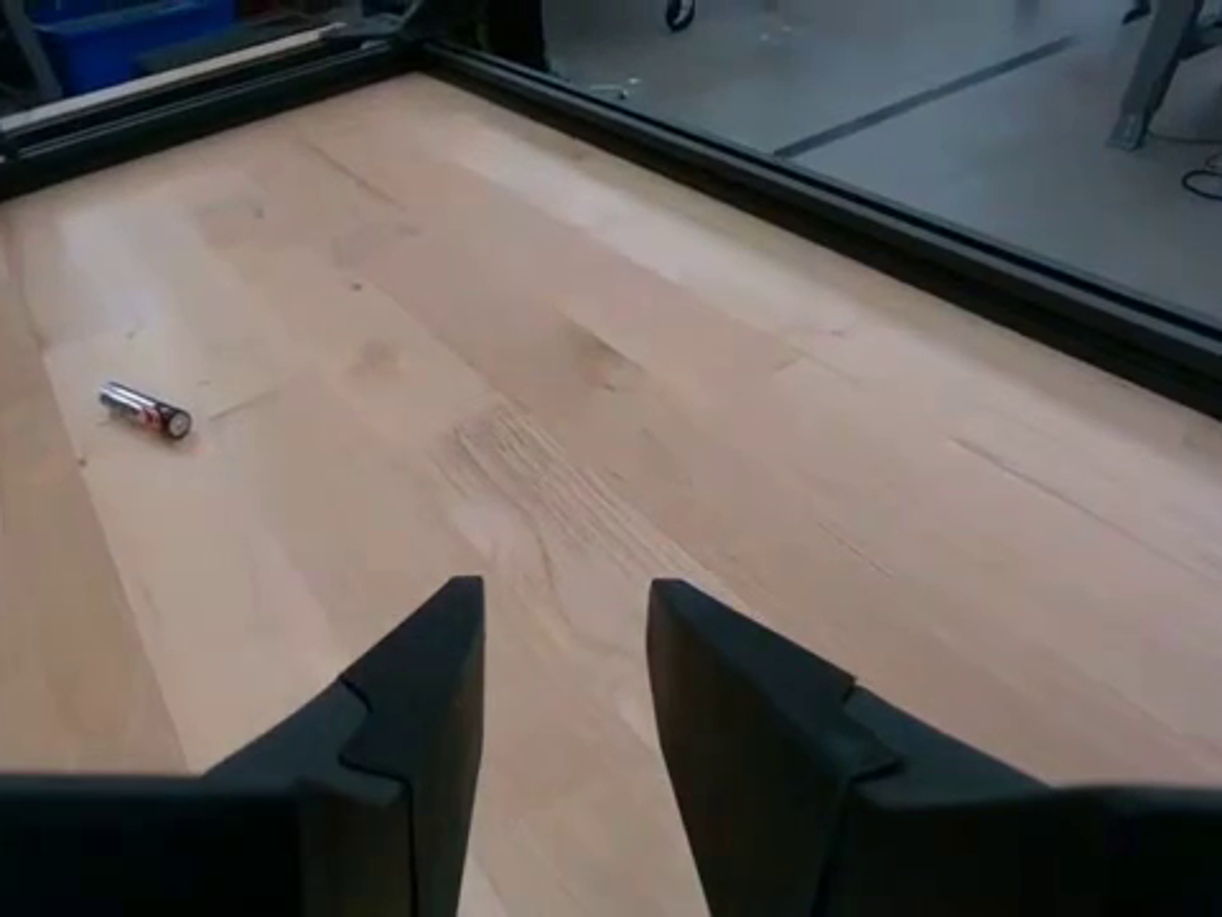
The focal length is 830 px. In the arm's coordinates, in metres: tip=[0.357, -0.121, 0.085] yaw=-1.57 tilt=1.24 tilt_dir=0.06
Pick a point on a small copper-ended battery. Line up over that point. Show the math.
Small copper-ended battery: pixel (159, 416)
Where the gripper would land: (617, 891)
Error right in the picture ≈ -0.148 m
Error up in the picture ≈ 0.170 m
Picture right, in the arm's axes = (cos(yaw), sin(yaw)) = (cos(-1.57), sin(-1.57)) = (0.001, -1.000)
Picture up, in the arm's axes = (-sin(yaw), cos(yaw)) = (1.000, 0.001)
Move = error right × picture right + error up × picture up = -0.148 × (0.001, -1.000) + 0.170 × (1.000, 0.001) = (0.170, 0.148) m
Target = tip + move = (0.357, -0.121) + (0.170, 0.148) = (0.527, 0.027) m
Distance to move = √(0.170² + 0.148²) = 0.225 m
Lined up before moving (within 0.02 m)? 0.225 ≥ 0.02, so no
